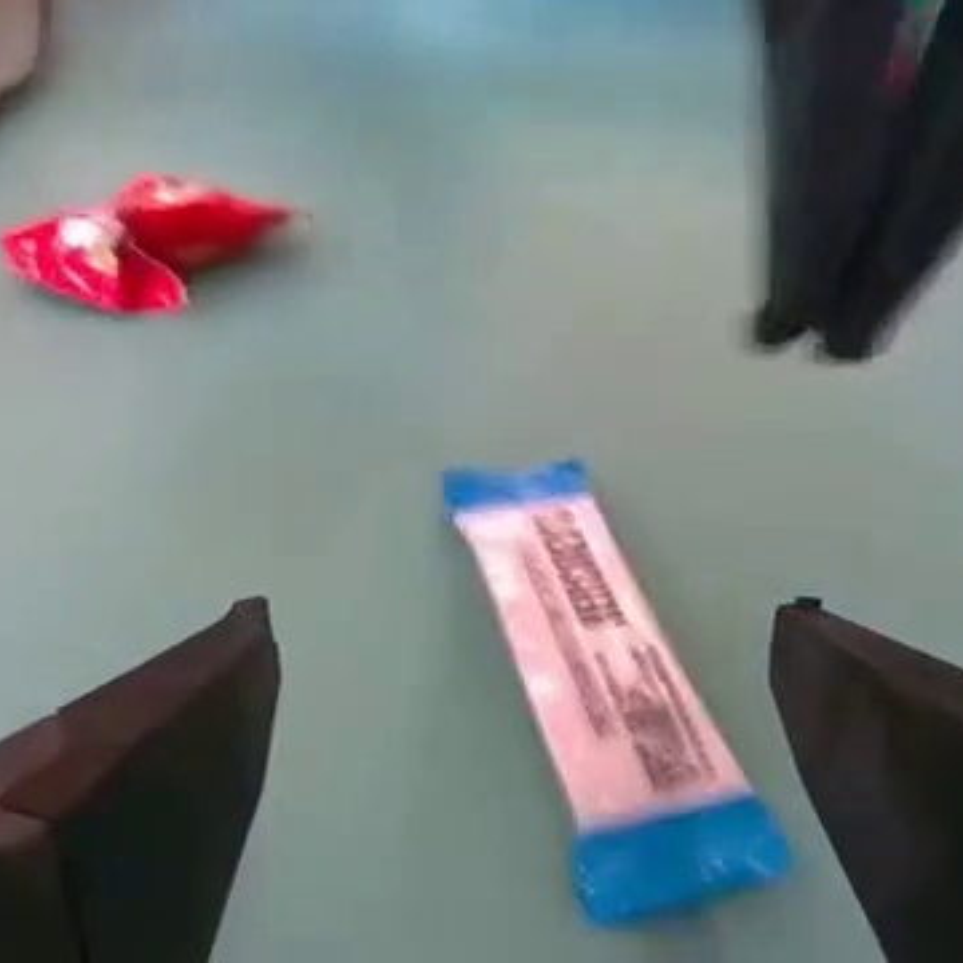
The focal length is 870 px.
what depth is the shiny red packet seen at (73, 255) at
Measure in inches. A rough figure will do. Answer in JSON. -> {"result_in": 9}
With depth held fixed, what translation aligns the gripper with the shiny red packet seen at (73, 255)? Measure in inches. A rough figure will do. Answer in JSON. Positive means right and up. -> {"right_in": -4, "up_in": 1}
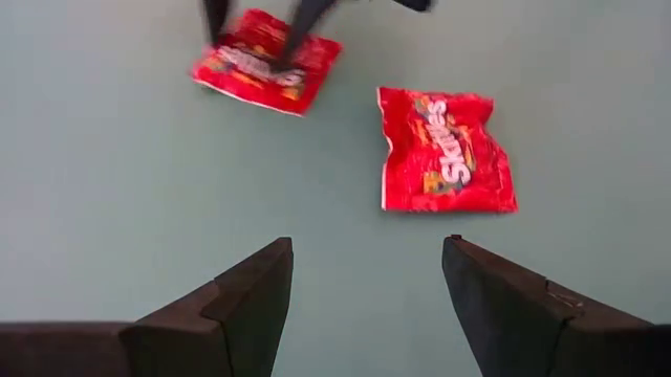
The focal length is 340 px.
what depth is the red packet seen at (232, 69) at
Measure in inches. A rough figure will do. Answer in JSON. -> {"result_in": 8}
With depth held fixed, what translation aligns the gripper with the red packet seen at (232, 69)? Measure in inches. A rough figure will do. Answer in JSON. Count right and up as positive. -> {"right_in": -3, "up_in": 2}
